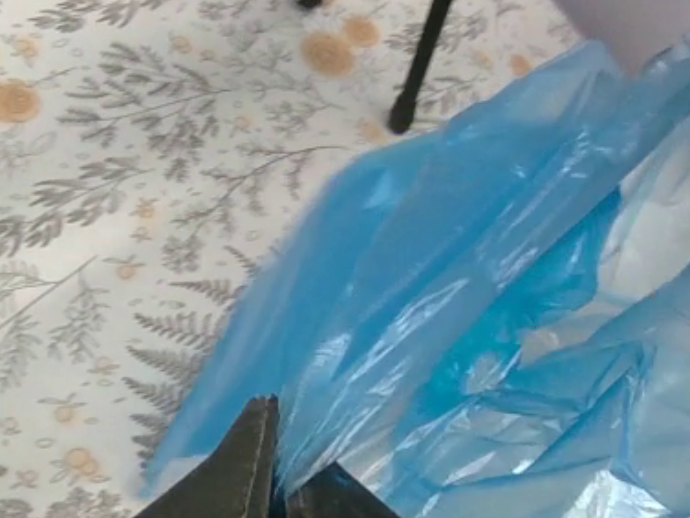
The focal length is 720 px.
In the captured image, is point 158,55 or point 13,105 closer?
point 13,105

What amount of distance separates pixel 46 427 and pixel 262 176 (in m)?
0.21

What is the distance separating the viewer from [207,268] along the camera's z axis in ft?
1.38

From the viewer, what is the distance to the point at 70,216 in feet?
1.31

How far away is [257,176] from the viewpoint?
0.46m

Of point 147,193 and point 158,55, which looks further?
point 158,55

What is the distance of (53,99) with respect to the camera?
42.8 cm

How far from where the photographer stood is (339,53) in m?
0.54

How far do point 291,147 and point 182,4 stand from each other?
125mm

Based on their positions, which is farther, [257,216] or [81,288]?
[257,216]

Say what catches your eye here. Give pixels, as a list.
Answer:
- trash bag (537, 308)

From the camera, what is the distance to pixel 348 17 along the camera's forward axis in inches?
21.93

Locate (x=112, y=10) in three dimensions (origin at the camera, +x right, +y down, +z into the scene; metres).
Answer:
(-0.152, -0.162, 0.473)

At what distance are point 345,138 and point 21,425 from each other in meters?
0.28

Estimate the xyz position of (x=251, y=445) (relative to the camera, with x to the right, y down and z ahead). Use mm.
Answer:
(-14, 29, 108)

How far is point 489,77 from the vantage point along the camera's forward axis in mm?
591

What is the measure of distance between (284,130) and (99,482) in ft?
0.84

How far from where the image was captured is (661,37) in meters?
0.66
